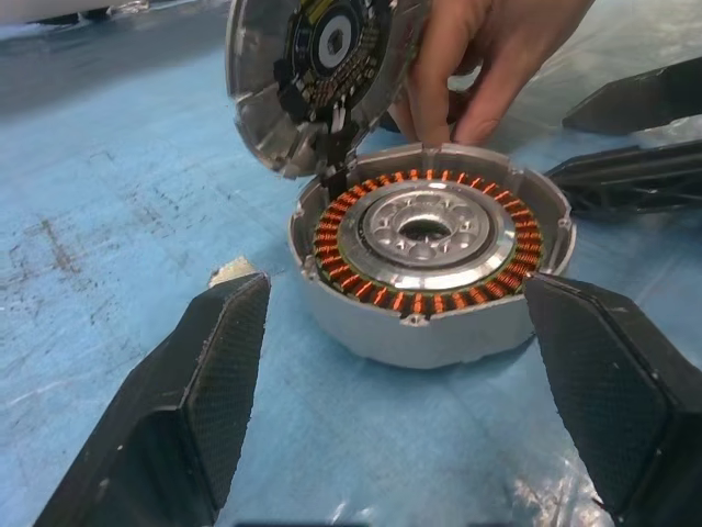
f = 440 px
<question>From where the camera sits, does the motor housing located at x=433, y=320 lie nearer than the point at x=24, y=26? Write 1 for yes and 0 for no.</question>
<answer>1</answer>
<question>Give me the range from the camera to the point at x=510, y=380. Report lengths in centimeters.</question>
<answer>14 centimeters</answer>
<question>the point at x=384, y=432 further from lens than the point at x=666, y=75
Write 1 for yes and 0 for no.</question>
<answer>0</answer>
